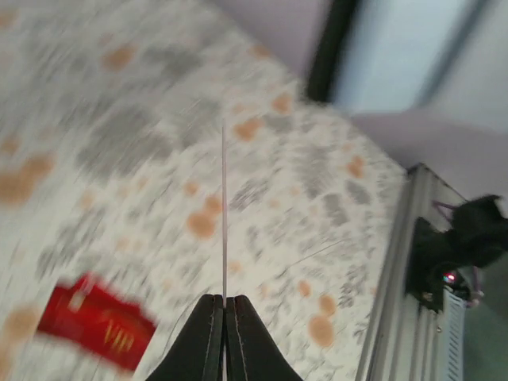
Question: What size is the red card @ (104, 323) along its longest edge, in cm?
Answer: 10.1

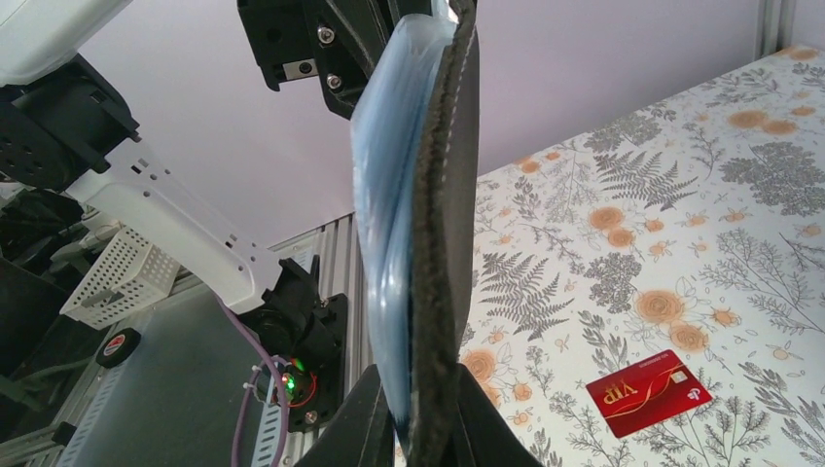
Question: What size is the red credit card along its longest edge, in cm?
Answer: 8.6

